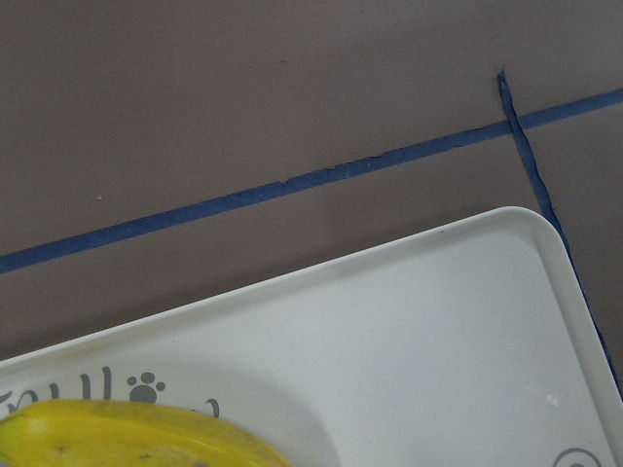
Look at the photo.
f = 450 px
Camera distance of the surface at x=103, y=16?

I'd estimate 11.3 inches.

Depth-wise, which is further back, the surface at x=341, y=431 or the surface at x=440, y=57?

The surface at x=440, y=57 is farther.

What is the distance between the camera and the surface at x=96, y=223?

Roughly 10.5 inches.

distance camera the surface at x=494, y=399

Its depth is about 11.0 inches.

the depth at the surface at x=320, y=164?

I'd say 11.4 inches.

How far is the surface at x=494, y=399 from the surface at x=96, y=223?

Looks like 10.4 inches.

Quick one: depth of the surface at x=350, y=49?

The camera is 12.0 inches from the surface at x=350, y=49.

